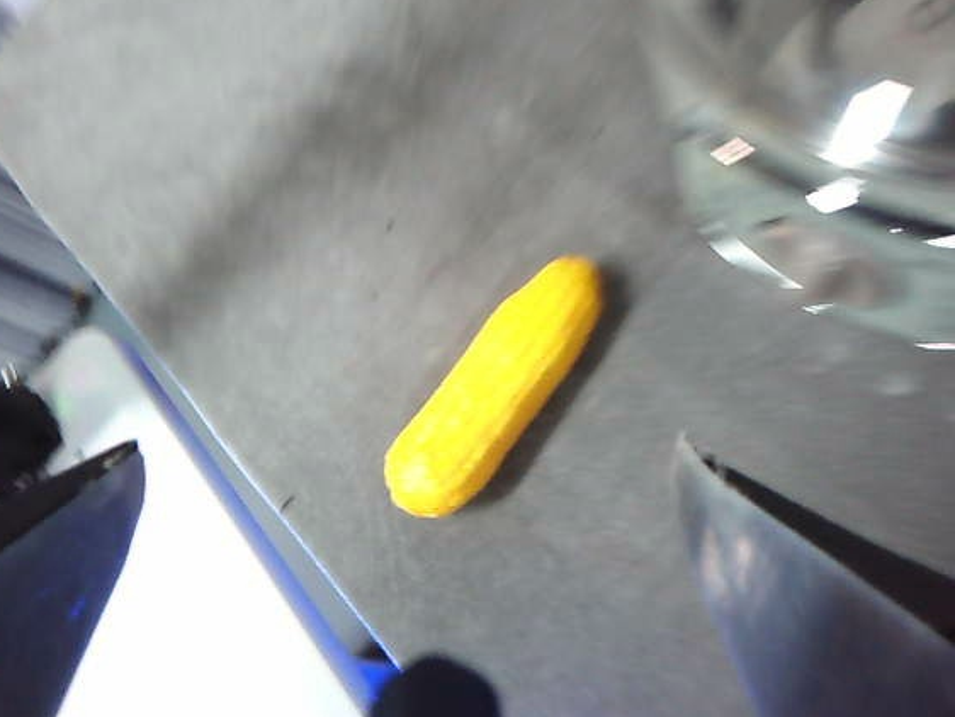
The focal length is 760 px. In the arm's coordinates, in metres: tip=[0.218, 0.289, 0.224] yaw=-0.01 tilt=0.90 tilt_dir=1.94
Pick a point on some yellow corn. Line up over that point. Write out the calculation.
Yellow corn: at (451, 447)
Where the gripper would land: (641, 588)
Error right in the picture ≈ -0.067 m
Error up in the picture ≈ 0.054 m
Picture right, in the arm's axes = (cos(yaw), sin(yaw)) = (cos(-0.01), sin(-0.01)) = (1.000, -0.010)
Picture up, in the arm's axes = (-sin(yaw), cos(yaw)) = (0.010, 1.000)
Move = error right × picture right + error up × picture up = -0.067 × (1.000, -0.010) + 0.054 × (0.010, 1.000) = (-0.066, 0.055) m
New position = tip + move = (0.218, 0.289) + (-0.066, 0.055) = (0.152, 0.344) m
Distance to move = √((-0.066)² + 0.055²) = 0.086 m
Lined up to begin with (within 0.02 m)? 0.086 ≥ 0.02, so no
